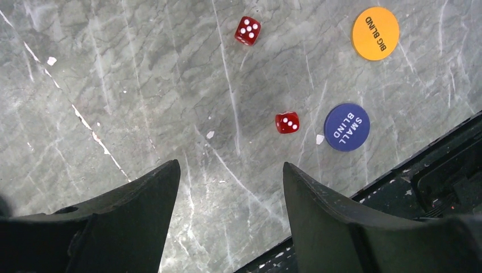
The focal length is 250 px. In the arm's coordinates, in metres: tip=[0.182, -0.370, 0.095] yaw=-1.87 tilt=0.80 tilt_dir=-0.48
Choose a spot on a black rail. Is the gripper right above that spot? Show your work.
Black rail: at (443, 176)
Spot straight below the gripper: (218, 147)
Offset right in the picture ≈ 0.238 m
Offset up in the picture ≈ -0.033 m
Picture right, in the arm's axes = (cos(yaw), sin(yaw)) = (cos(-1.87), sin(-1.87)) = (-0.295, -0.956)
Picture up, in the arm's axes = (-sin(yaw), cos(yaw)) = (0.956, -0.295)
Move = offset right · picture right + offset up · picture up = 0.238 · (-0.295, -0.956) + (-0.033) · (0.956, -0.295) = (-0.102, -0.218) m
Goal = tip + move = (0.182, -0.370) + (-0.102, -0.218) = (0.080, -0.588) m
Length of the move = √((-0.102)² + (-0.218)²) = 0.241 m
Lined up (within 0.02 m)? 0.241 ≥ 0.02, so no
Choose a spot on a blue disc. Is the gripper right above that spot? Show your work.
Blue disc: at (347, 126)
Spot straight below the gripper: (218, 147)
Offset right in the picture ≈ 0.125 m
Offset up in the picture ≈ 0.020 m
Picture right, in the arm's axes = (cos(yaw), sin(yaw)) = (cos(-1.87), sin(-1.87)) = (-0.295, -0.956)
Picture up, in the arm's axes = (-sin(yaw), cos(yaw)) = (0.956, -0.295)
Move = offset right · picture right + offset up · picture up = 0.125 · (-0.295, -0.956) + 0.020 · (0.956, -0.295) = (-0.018, -0.125) m
Goal = tip + move = (0.182, -0.370) + (-0.018, -0.125) = (0.164, -0.495) m
Length of the move = √((-0.018)² + (-0.125)²) = 0.126 m
Lined up (within 0.02 m)? 0.126 ≥ 0.02, so no
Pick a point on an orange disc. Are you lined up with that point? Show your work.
Orange disc: at (375, 33)
Spot straight below the gripper: (218, 147)
Offset right in the picture ≈ 0.146 m
Offset up in the picture ≈ 0.108 m
Picture right, in the arm's axes = (cos(yaw), sin(yaw)) = (cos(-1.87), sin(-1.87)) = (-0.295, -0.956)
Picture up, in the arm's axes = (-sin(yaw), cos(yaw)) = (0.956, -0.295)
Move = offset right · picture right + offset up · picture up = 0.146 · (-0.295, -0.956) + 0.108 · (0.956, -0.295) = (0.060, -0.171) m
Goal = tip + move = (0.182, -0.370) + (0.060, -0.171) = (0.242, -0.541) m
Length of the move = √(0.060² + (-0.171)²) = 0.181 m
Lined up (within 0.02 m)? 0.181 ≥ 0.02, so no
